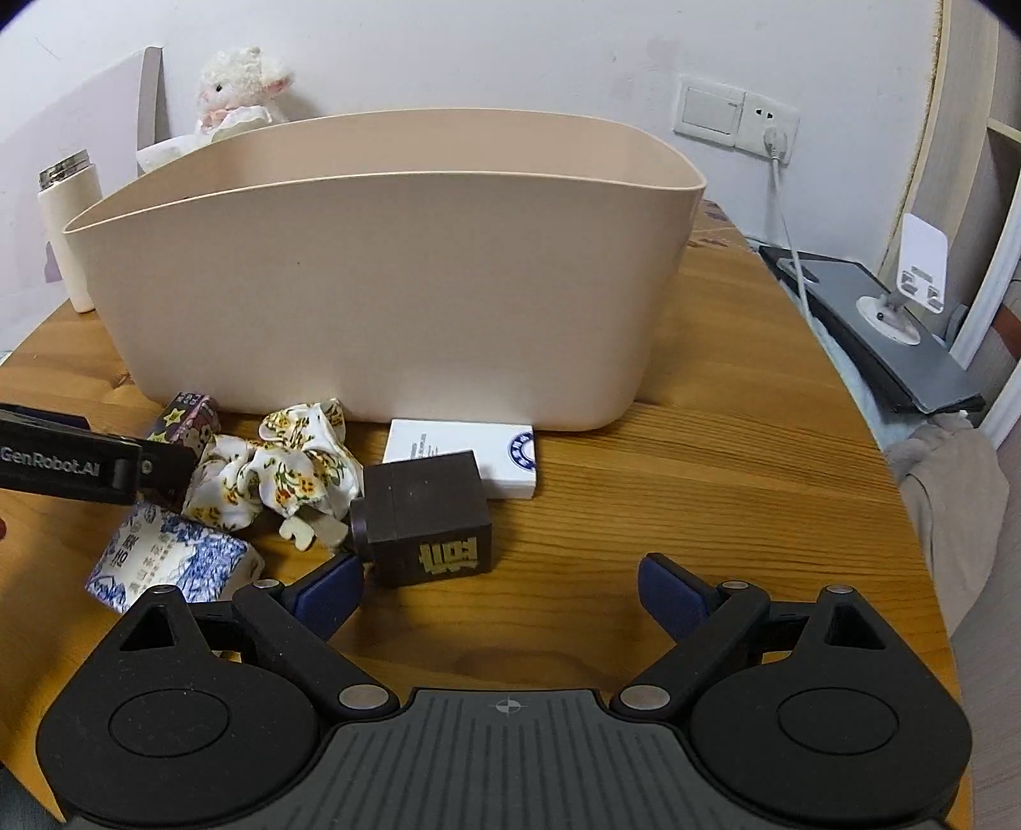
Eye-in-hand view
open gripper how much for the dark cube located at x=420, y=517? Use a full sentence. A grasp on the dark cube located at x=420, y=517 requires a jaw opening of about 4.4 cm.
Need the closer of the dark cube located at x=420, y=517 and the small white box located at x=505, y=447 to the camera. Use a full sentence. Of the dark cube located at x=420, y=517 and the small white box located at x=505, y=447, nearest the camera position is the dark cube.
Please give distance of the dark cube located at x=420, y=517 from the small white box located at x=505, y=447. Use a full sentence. Between the dark cube located at x=420, y=517 and the small white box located at x=505, y=447, the distance is 5.6 cm.
